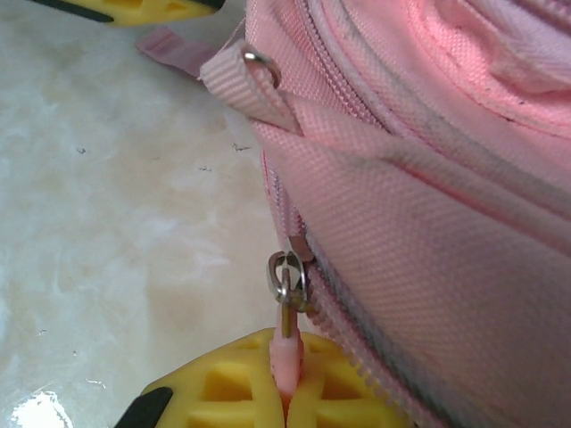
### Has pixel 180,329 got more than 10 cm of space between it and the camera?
yes

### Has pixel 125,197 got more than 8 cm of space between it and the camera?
yes

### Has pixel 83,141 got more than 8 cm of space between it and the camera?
yes

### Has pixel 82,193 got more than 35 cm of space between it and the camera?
no

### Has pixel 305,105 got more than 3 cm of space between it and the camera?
yes

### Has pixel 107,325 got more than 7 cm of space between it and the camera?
yes

